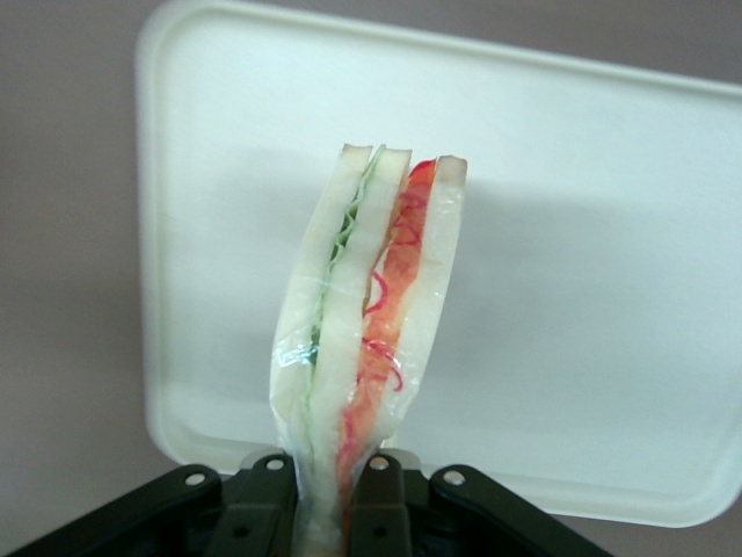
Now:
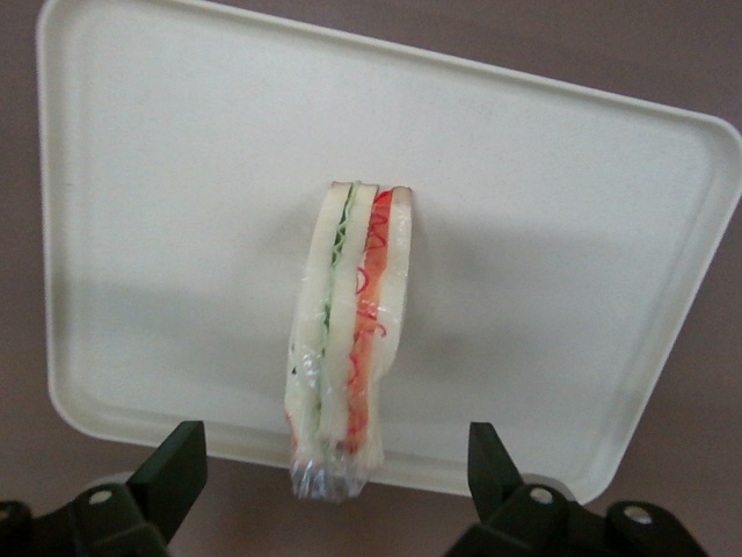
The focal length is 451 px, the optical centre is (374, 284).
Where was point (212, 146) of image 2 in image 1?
[318, 169]
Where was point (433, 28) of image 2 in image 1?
[562, 28]
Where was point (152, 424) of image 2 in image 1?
[251, 455]
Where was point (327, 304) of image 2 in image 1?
moved
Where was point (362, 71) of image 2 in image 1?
[482, 80]
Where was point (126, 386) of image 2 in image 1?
[225, 418]
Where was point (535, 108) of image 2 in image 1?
[672, 110]
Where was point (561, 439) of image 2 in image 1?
[679, 457]
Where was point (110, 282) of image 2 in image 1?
[209, 314]
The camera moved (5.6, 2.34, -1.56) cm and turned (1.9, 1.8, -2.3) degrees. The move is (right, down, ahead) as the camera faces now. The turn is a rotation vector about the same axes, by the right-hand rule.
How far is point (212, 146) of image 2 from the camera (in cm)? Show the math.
In image 1: (318, 169)
Lens distortion: small
Without the rotation = (318, 169) rotated by (-1.9, -1.8, 2.3) degrees = (308, 182)
Disparity in x = 308 - 212 = 96 px
Pixels from centre = 308 - 374 = -66 px
Depth = (focal length · move right - pixels from centre · move ahead) / disparity = (451 · 5.6 - (-66) · (-1.56)) / 96 = (2525.6 - 102.96) / 96 = 2422.64 / 96 = 25.2 cm
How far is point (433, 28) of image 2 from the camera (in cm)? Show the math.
In image 1: (562, 28)
Lens distortion: small
Without the rotation = (562, 28) rotated by (-1.9, -1.8, 2.3) degrees = (552, 58)
Disparity in x = 552 - 433 = 119 px
Pixels from centre = 552 - 374 = 178 px
Depth = (focal length · move right - pixels from centre · move ahead) / disparity = (451 · 5.6 - 178 · (-1.56)) / 119 = (2525.6 - (-277.68)) / 119 = 2803.28 / 119 = 23.6 cm
